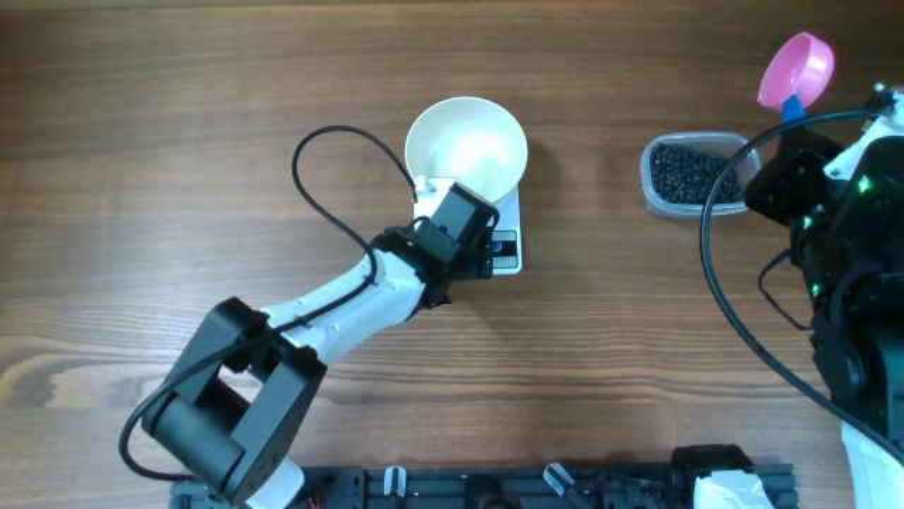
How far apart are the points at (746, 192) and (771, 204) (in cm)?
2.2
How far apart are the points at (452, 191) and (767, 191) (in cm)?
30.0
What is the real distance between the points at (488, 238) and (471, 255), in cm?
3.8
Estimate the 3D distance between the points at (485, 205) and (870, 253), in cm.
37.2
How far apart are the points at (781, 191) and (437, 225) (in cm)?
32.6
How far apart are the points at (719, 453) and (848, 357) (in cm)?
36.3
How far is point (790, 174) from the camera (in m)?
0.491
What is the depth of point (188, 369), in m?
0.451
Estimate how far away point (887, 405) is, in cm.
36.3
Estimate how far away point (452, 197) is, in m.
0.674
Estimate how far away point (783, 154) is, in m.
0.485
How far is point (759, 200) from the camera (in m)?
0.511
